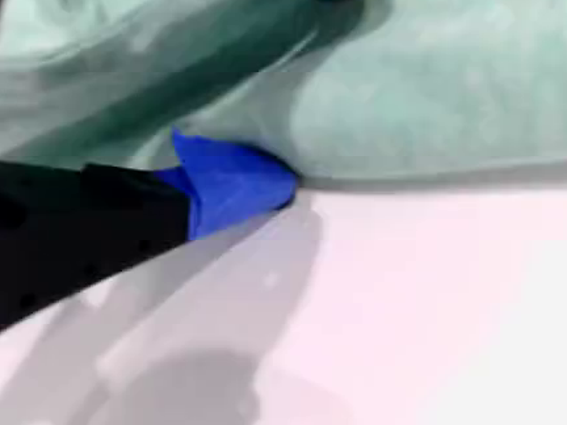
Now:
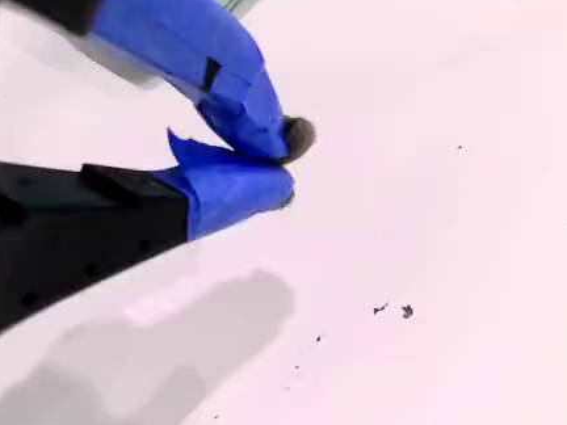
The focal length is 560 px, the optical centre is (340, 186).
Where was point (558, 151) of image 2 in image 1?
[387, 294]
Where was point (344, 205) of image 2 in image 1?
out of view
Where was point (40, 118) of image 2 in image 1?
out of view
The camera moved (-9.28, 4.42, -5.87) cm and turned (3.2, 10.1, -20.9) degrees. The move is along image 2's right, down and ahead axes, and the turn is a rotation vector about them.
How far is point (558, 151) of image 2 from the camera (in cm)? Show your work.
In image 1: (387, 294)
Lens distortion: too large to triangulate
Depth by eye ~ 18.3 cm
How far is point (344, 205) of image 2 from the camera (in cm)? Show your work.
In image 1: out of view, so can't triangulate
Depth by eye ~ 17.7 cm
